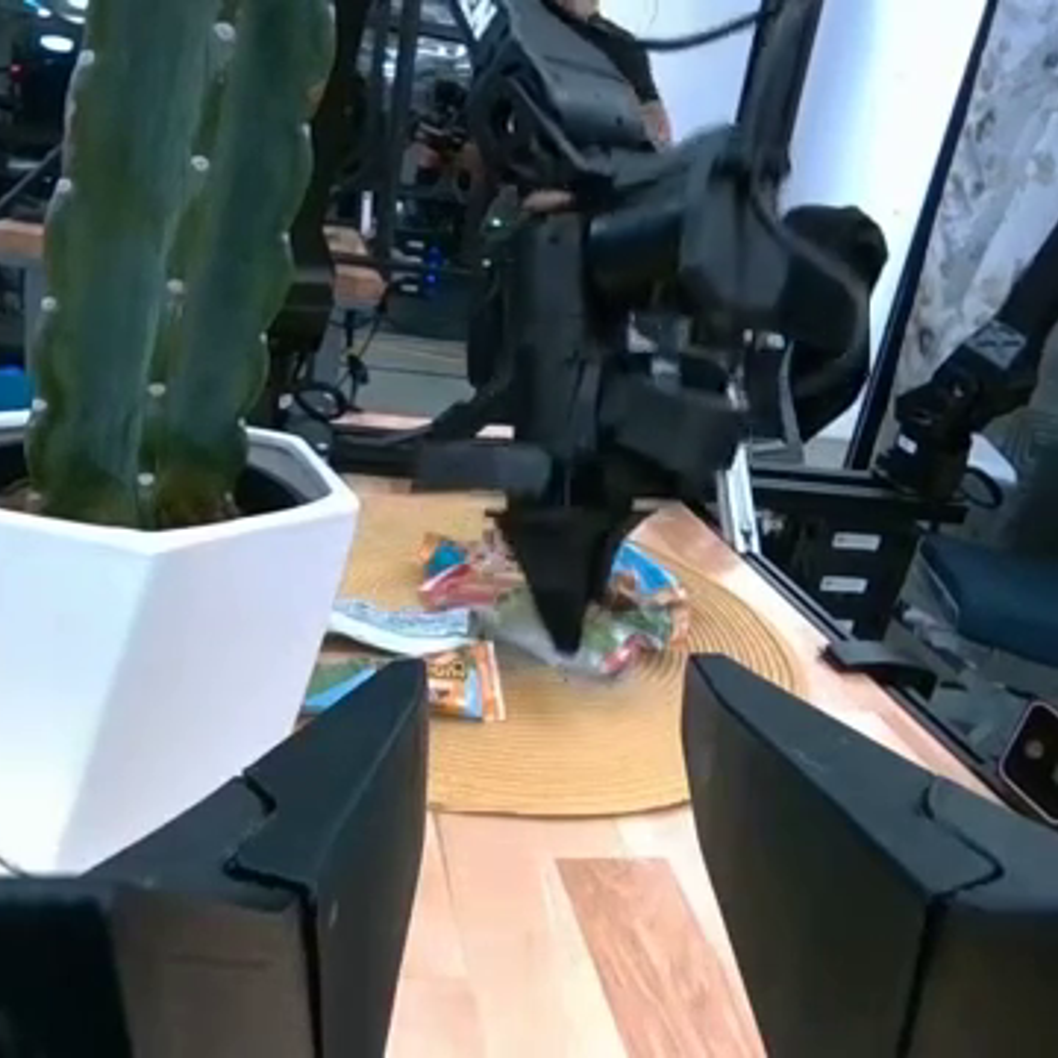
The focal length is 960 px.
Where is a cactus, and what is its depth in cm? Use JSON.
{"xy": [198, 74], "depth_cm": 24.2}
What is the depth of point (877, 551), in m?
0.864
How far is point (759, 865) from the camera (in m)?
0.084
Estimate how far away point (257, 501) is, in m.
0.321
